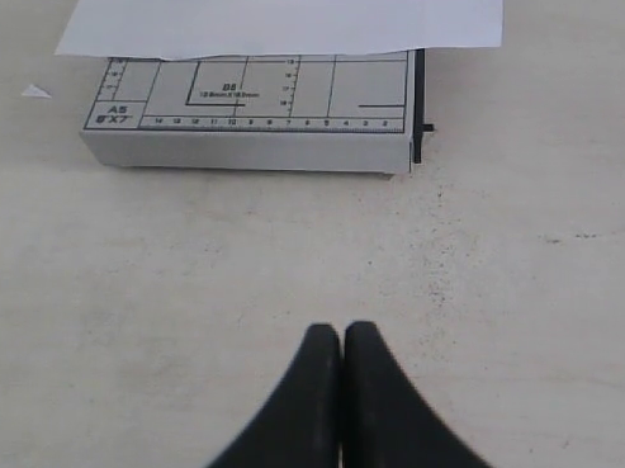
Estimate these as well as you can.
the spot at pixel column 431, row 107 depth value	36 centimeters.
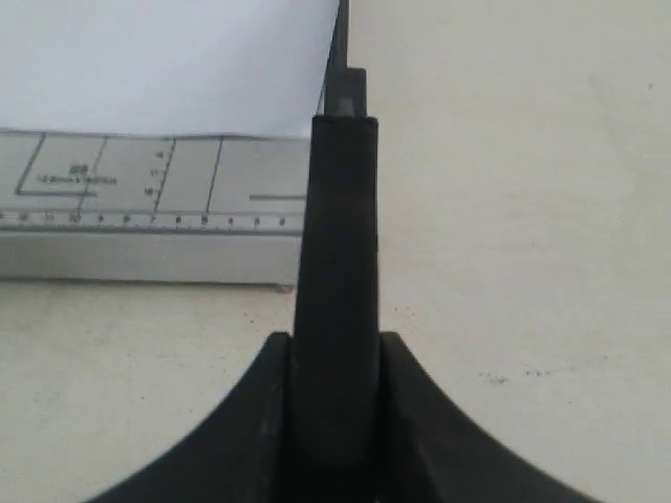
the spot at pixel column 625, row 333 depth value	21 centimeters.
